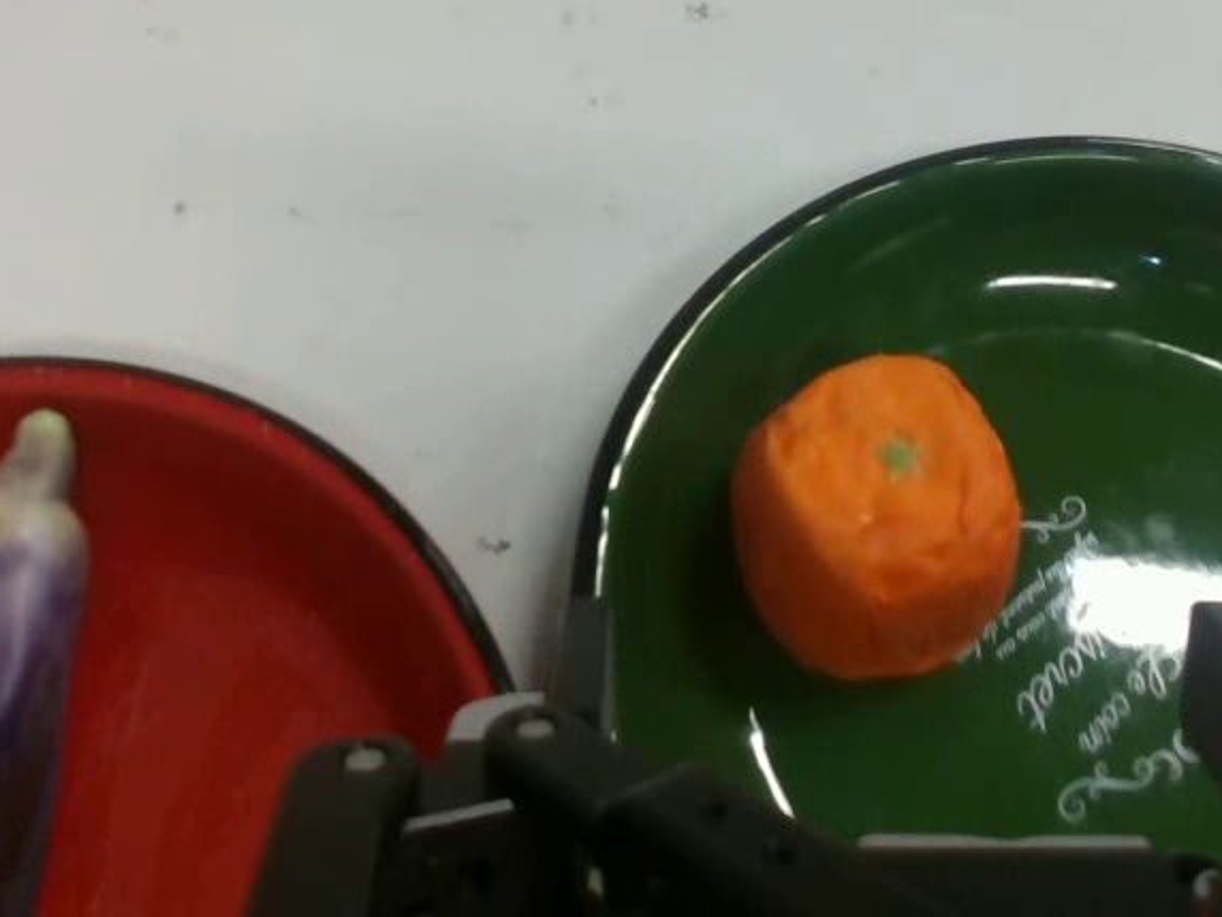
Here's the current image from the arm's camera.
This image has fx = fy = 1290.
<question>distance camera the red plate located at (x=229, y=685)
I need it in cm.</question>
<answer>28.0</answer>
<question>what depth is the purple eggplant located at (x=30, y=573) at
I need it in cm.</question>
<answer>26.2</answer>
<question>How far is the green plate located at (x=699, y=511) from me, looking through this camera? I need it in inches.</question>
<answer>11.2</answer>
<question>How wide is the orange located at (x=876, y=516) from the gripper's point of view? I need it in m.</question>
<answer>0.059</answer>
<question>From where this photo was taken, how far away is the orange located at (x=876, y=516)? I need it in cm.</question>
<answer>24.3</answer>
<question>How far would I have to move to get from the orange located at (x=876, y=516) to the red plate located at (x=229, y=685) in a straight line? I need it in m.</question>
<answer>0.144</answer>
